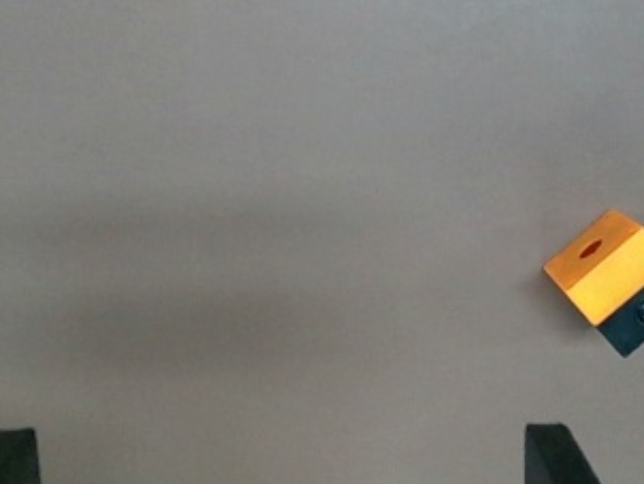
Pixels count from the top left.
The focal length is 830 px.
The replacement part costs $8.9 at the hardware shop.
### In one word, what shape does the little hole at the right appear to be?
Oval

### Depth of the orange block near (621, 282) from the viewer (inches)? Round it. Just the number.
23

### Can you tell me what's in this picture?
A mostly bare grey surface with an orange and dark block at the right edge, and two dark gripper tips at the bottom corners.

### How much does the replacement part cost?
The replacement part costs $8.9.

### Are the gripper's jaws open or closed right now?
Open, spread wide apart

